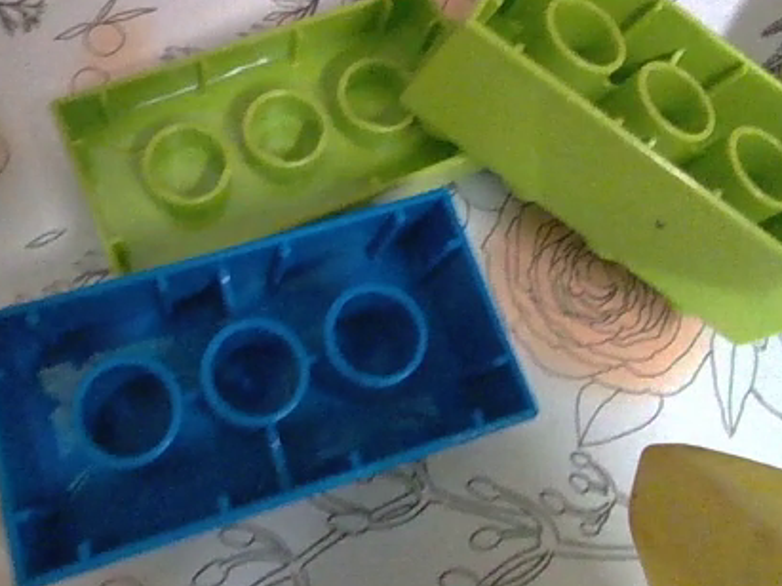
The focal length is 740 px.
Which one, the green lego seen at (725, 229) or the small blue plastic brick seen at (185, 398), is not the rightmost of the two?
the small blue plastic brick
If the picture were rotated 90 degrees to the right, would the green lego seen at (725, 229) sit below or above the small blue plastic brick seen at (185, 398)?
below
